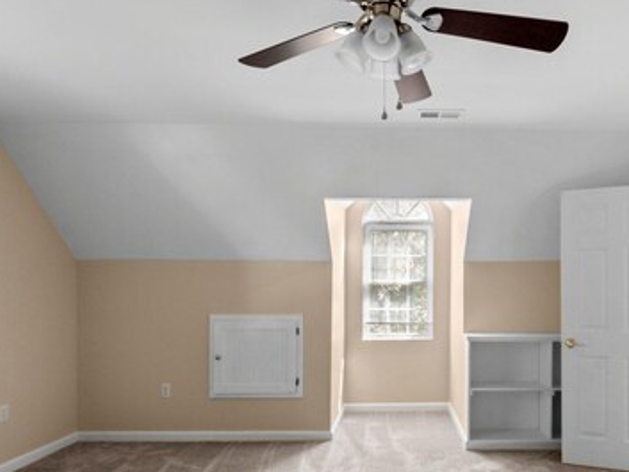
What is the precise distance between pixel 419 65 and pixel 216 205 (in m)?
3.02

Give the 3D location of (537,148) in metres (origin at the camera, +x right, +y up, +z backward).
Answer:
(1.63, 0.64, -4.11)

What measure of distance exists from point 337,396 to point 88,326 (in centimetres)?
223

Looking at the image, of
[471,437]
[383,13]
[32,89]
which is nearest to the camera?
[383,13]

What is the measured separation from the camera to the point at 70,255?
5278 millimetres

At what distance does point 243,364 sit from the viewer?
198 inches

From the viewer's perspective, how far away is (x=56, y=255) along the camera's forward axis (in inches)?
200

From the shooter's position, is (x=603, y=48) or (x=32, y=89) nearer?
(x=603, y=48)

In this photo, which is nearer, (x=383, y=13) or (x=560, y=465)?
(x=383, y=13)

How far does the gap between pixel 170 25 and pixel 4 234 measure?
249 cm

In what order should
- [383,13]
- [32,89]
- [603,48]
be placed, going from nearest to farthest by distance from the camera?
[383,13], [603,48], [32,89]

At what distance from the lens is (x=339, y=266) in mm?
5601

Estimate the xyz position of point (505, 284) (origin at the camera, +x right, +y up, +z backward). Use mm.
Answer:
(1635, -408, -4767)

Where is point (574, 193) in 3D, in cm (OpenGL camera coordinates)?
(191, 32, -405)

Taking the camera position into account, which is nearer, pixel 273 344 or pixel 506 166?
pixel 506 166

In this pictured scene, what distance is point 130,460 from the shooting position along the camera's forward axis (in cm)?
452

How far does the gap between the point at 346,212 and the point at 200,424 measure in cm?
254

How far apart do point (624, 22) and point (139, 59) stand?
2278 mm

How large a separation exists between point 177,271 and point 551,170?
3198mm

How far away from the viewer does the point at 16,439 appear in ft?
14.7

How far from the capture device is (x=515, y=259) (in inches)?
187

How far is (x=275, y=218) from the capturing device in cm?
483

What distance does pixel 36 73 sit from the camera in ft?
11.3
